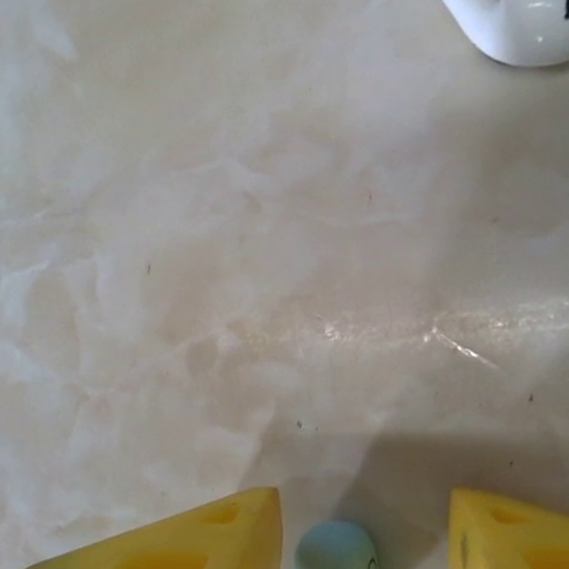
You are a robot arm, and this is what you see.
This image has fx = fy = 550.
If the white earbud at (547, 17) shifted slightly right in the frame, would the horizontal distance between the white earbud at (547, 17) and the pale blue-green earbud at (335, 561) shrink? No
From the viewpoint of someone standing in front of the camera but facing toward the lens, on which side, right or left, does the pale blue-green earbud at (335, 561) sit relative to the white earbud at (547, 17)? Right
